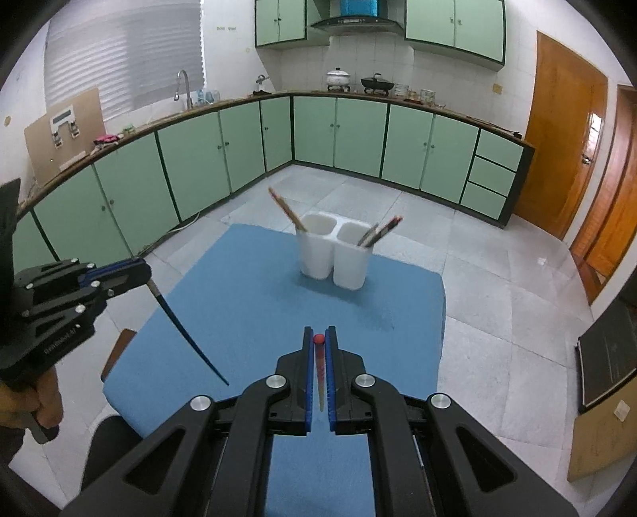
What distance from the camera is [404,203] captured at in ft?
5.971

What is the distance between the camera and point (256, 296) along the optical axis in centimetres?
49.5

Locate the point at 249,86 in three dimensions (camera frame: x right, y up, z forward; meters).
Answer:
(-0.727, 1.919, 1.942)

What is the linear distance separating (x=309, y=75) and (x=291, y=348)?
286.7 centimetres

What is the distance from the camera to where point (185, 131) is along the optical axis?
121.3 cm

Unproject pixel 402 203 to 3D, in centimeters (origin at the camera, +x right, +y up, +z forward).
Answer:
(66.8, 54.0, 182.0)

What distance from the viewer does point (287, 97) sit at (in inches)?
72.57

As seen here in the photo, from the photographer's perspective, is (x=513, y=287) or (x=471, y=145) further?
(x=471, y=145)

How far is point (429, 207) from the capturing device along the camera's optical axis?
5.870ft

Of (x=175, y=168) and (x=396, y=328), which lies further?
(x=175, y=168)

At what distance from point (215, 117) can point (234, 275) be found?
4.744ft

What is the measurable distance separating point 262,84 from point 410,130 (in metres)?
1.609

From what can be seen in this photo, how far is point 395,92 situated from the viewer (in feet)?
5.096

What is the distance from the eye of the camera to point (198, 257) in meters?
1.333

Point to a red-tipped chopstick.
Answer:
[319, 370]

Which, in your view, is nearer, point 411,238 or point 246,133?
point 411,238

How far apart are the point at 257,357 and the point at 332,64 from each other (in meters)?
2.781

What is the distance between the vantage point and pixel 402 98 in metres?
1.548
